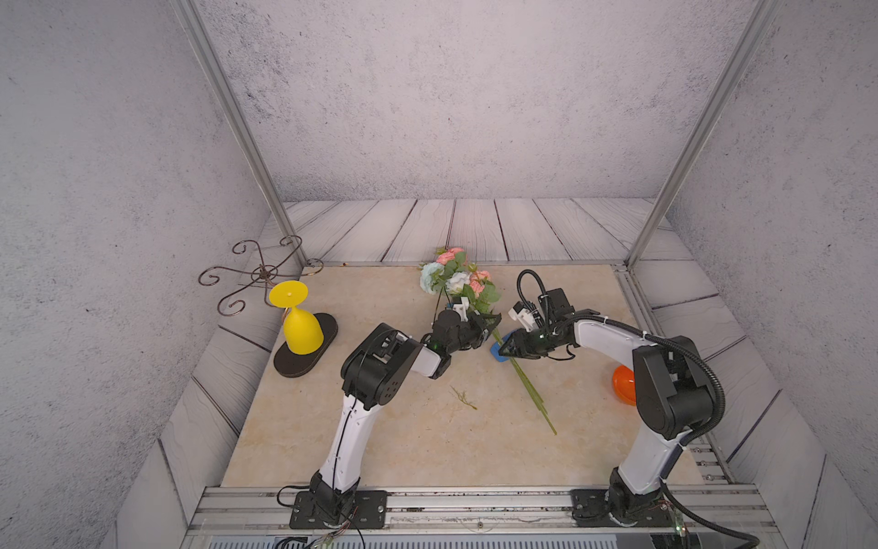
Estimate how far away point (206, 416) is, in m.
0.78
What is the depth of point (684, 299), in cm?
100.6
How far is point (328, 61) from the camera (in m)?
0.80
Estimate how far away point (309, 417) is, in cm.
88.7
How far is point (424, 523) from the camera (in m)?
0.74
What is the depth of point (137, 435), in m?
0.60
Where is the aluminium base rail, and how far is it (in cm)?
(484, 511), 75.9 cm
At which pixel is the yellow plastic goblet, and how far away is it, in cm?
(304, 336), 76.8 cm
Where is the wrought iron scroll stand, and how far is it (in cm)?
(262, 272), 76.9 cm
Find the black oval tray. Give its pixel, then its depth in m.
(287, 363), 0.960 m
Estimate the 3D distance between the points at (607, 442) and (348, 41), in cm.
111.3
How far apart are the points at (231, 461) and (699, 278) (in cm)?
128.4
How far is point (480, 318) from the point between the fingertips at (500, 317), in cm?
7.4
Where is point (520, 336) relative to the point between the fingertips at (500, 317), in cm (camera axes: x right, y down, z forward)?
2.8, 3.5, -13.0
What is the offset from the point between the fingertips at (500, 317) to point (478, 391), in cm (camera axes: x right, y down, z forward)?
-6.6, 19.7, -3.8
